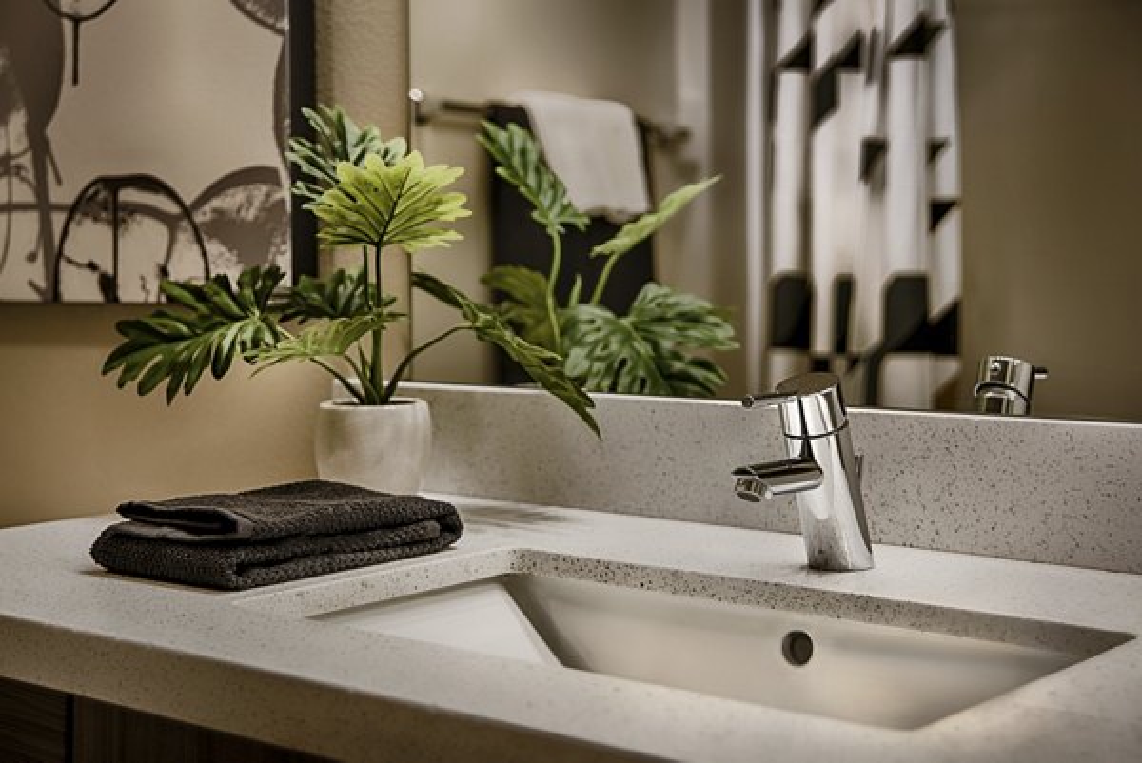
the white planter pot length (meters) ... 0.10
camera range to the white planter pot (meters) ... 1.97
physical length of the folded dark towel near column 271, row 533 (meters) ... 0.26
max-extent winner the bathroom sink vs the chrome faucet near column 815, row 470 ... bathroom sink
